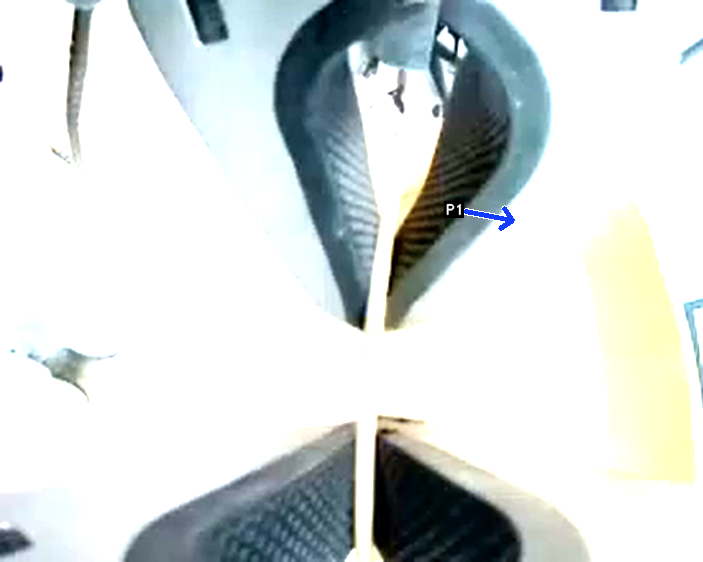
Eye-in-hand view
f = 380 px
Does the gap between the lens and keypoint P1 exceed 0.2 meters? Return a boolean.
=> False
